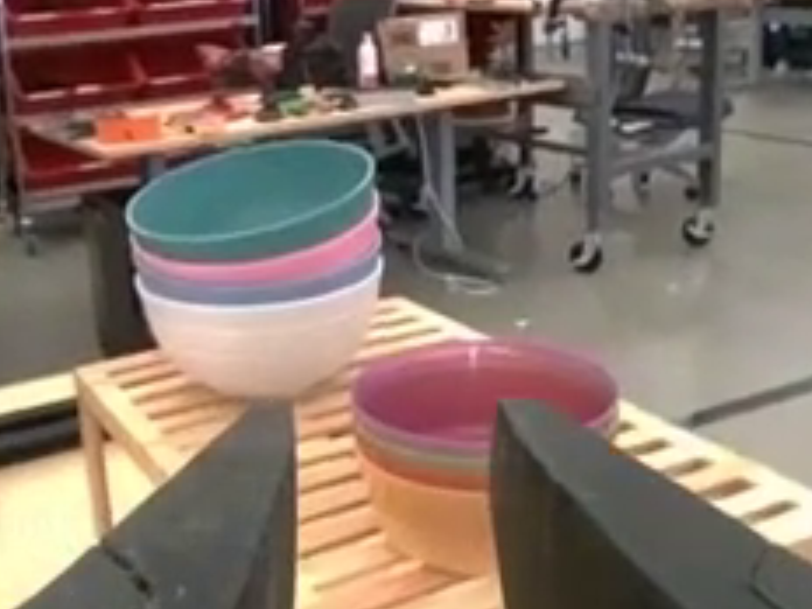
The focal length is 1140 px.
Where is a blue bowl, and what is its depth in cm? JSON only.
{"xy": [183, 292], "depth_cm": 61.4}
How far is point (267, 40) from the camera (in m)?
4.892
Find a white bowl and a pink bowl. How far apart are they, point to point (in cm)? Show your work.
White bowl: at (253, 351), depth ≈ 61.7 cm
Pink bowl: at (355, 243), depth ≈ 63.4 cm
Difference across the image ≈ 8.1 cm
Depth difference = 63.4 - 61.7 = 1.7 cm
Straight-line distance = √(difference across the image² + depth difference²) = √(8.1² + 1.7²) = 8.3 cm
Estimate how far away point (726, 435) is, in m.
2.780
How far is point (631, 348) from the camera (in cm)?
333.2
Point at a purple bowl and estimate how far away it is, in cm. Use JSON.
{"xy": [432, 390], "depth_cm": 53.7}
